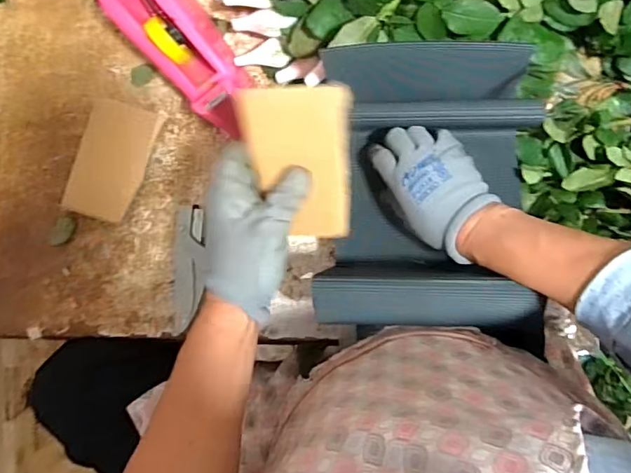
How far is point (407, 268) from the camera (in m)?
0.45
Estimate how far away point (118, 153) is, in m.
0.61
